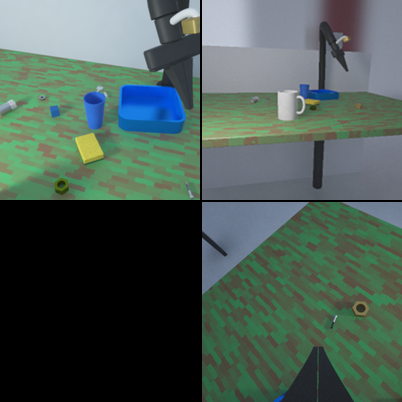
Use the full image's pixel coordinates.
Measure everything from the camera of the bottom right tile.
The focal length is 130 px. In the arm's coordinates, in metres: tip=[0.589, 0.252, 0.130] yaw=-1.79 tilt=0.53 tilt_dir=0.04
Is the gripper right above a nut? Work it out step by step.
Nut: at (362, 305)
Where the gripper would land: (329, 351)
Error right in the picture ≈ 0.094 m
Error up in the picture ≈ 0.118 m
Picture right, in the arm's axes = (cos(yaw), sin(yaw)) = (cos(-1.79), sin(-1.79)) = (-0.217, -0.976)
Picture up, in the arm's axes = (-sin(yaw), cos(yaw)) = (0.976, -0.217)
Move = error right * picture right + error up * picture up = 0.094 * (-0.217, -0.976) + 0.118 * (0.976, -0.217) = (0.095, -0.117) m
Goal = tip + move = (0.589, 0.252) + (0.095, -0.117) = (0.684, 0.135) m
Length of the move = sqrt(0.095^2 + (-0.117)^2) = 0.151 m
Lined up (within 0.02 m)? 0.151 >= 0.02, so no
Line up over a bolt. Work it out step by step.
Bolt: at (334, 319)
Where the gripper would land: (329, 351)
Error right in the picture ≈ 0.016 m
Error up in the picture ≈ 0.083 m
Picture right, in the arm's axes = (cos(yaw), sin(yaw)) = (cos(-1.79), sin(-1.79)) = (-0.217, -0.976)
Picture up, in the arm's axes = (-sin(yaw), cos(yaw)) = (0.976, -0.217)
Move = error right * picture right + error up * picture up = 0.016 * (-0.217, -0.976) + 0.083 * (0.976, -0.217) = (0.078, -0.034) m
Goal = tip + move = (0.589, 0.252) + (0.078, -0.034) = (0.667, 0.218) m
Length of the move = sqrt(0.078^2 + (-0.034)^2) = 0.085 m
Lined up to begin with (within 0.02 m)? 0.085 >= 0.02, so no
